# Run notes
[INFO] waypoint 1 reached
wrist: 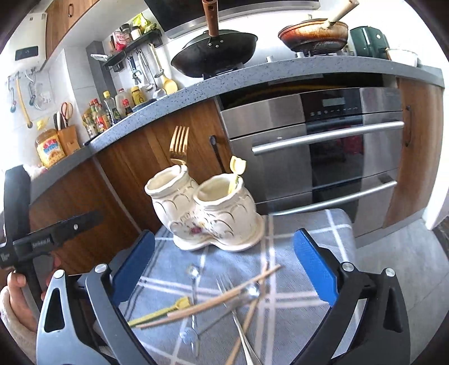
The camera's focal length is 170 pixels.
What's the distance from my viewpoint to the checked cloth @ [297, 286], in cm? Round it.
~20 centimeters
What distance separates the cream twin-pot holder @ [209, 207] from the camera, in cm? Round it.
~24 centimeters
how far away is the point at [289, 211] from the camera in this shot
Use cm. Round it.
~49 centimeters
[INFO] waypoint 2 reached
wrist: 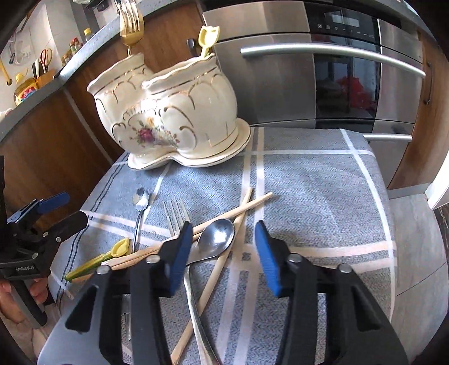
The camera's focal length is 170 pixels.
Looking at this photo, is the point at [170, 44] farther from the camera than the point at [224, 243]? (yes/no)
yes
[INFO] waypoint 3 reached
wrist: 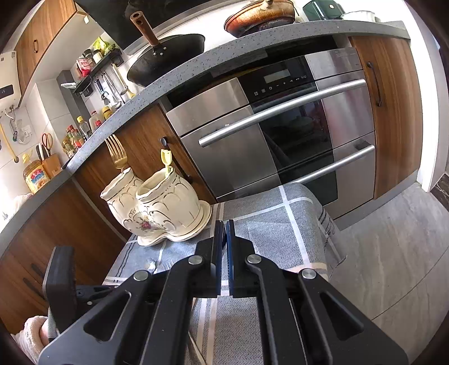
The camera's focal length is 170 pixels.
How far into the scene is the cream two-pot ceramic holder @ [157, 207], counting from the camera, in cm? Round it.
~25 centimeters
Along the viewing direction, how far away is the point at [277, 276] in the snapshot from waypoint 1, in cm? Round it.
~22 centimeters
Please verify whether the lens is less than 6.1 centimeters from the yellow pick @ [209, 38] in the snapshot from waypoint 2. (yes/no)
no
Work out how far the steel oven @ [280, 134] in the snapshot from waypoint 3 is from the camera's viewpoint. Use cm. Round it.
~43 centimeters
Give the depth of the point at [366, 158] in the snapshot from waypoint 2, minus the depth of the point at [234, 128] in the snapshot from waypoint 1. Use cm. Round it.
-27 centimeters
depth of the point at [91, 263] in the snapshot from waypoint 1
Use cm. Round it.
~39 centimeters
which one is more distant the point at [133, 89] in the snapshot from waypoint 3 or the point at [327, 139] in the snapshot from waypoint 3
the point at [133, 89] in the snapshot from waypoint 3
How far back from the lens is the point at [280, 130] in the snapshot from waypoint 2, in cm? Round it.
~22 centimeters
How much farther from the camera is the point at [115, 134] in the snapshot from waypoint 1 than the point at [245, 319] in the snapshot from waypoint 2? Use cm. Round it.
33 centimeters
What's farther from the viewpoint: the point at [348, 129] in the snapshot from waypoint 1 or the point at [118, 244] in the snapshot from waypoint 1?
the point at [118, 244] in the snapshot from waypoint 1
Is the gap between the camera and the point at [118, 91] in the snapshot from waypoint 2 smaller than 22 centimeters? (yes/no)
yes
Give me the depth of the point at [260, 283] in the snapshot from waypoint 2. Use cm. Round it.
~11 centimeters
